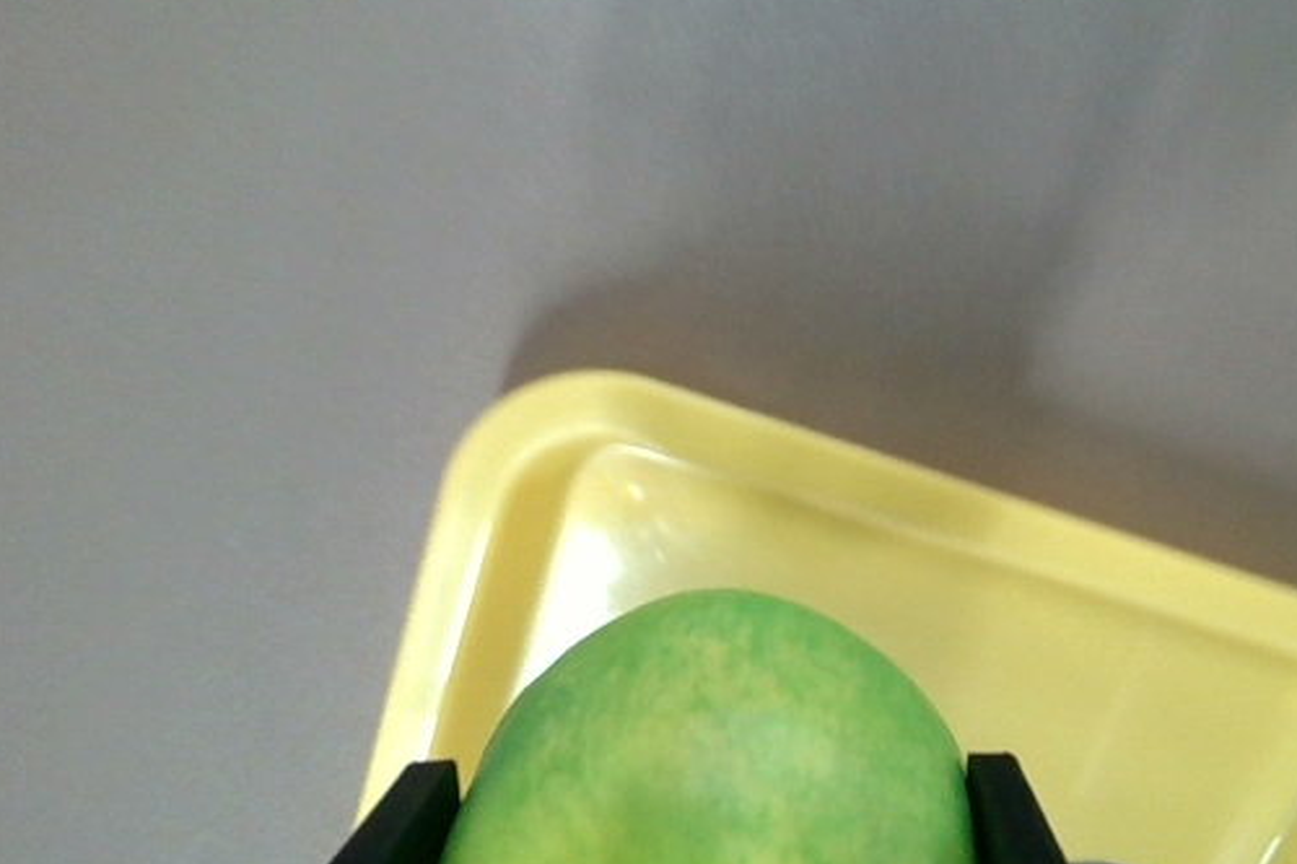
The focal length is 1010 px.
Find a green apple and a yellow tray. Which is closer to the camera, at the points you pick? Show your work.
Green apple: pixel (712, 839), depth ≈ 11.8 cm
Yellow tray: pixel (1277, 748), depth ≈ 26.5 cm
Comparison: 11.8 < 26.5
Closer to the camera: green apple
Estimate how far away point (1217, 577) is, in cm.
21.4
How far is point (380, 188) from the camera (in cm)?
22.5
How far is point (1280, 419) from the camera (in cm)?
24.1
